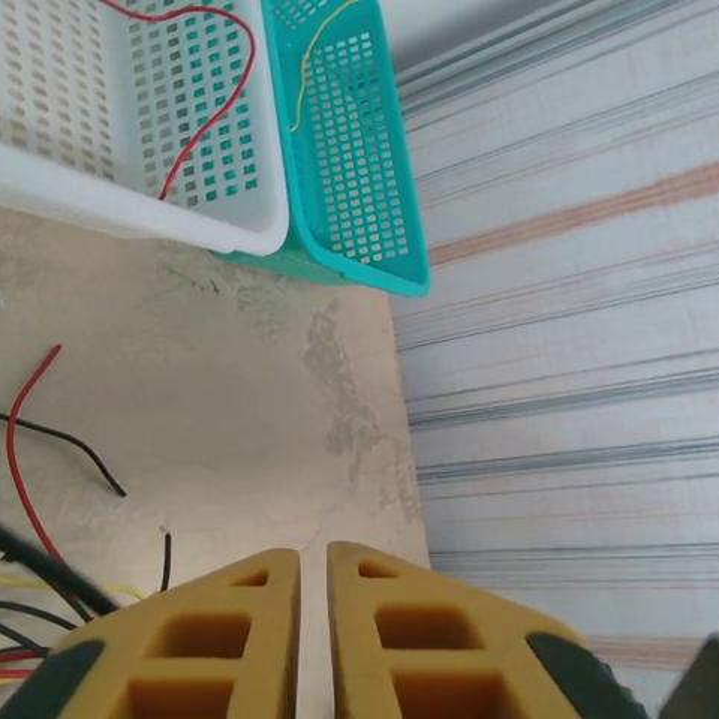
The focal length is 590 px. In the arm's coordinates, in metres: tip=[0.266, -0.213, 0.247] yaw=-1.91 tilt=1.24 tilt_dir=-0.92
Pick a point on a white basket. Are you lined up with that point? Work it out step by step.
White basket: pixel (89, 96)
Spot straight below the gripper: left of the picture
Offset right in the picture ~ 0.065 m
Offset up in the picture ~ 0.306 m
Picture right, in the arm's axes = (cos(yaw), sin(yaw)) = (cos(-1.91), sin(-1.91)) = (-0.333, -0.943)
Picture up, in the arm's axes = (-sin(yaw), cos(yaw)) = (0.943, -0.333)
Move = offset right * picture right + offset up * picture up = 0.065 * (-0.333, -0.943) + 0.306 * (0.943, -0.333) = (0.267, -0.163) m
Goal = tip + move = (0.266, -0.213) + (0.267, -0.163) = (0.533, -0.376) m
Distance to move = sqrt(0.267**2 + (-0.163)**2) = 0.313 m
Lined up (within 0.02 m)? 0.313 >= 0.02, so no
